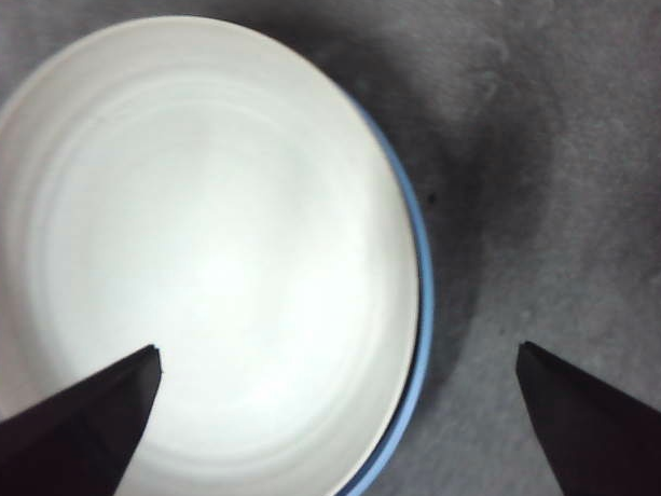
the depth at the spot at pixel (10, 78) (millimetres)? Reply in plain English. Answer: Maybe 273 millimeters.
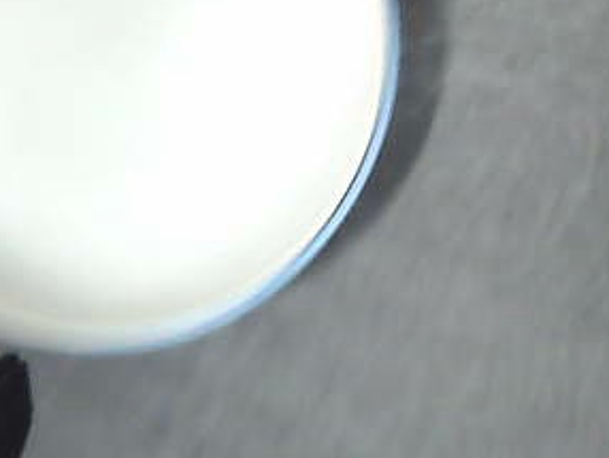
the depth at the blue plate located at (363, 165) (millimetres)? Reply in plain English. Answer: Maybe 303 millimeters.
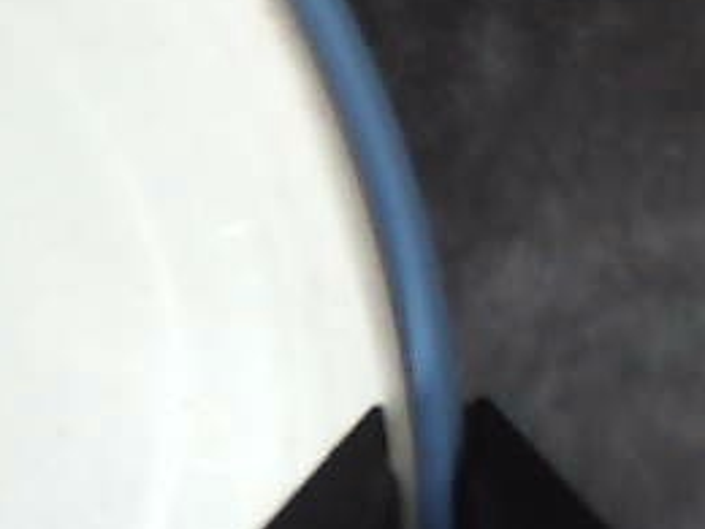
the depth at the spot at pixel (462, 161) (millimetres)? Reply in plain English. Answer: Maybe 156 millimeters.
